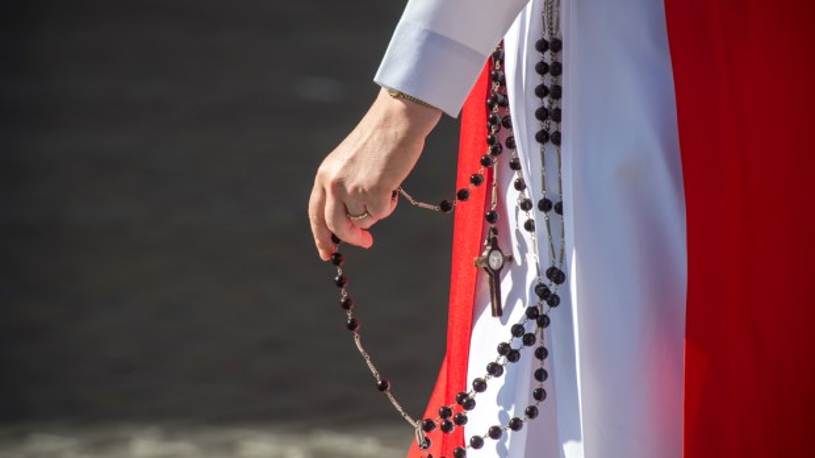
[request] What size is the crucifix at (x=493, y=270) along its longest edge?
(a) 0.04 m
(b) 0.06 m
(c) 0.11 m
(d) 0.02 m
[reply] (b)
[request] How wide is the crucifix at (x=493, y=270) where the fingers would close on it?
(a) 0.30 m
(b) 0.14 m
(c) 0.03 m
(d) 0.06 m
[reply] (c)
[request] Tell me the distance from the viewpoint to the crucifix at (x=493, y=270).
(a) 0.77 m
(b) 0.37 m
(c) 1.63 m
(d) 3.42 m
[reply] (c)
